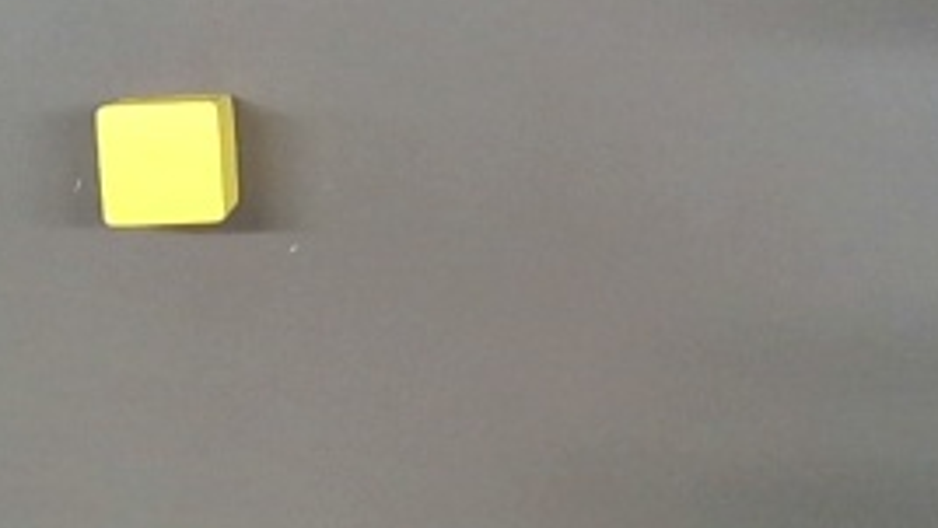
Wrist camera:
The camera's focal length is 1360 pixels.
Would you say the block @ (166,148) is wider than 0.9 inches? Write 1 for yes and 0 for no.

1

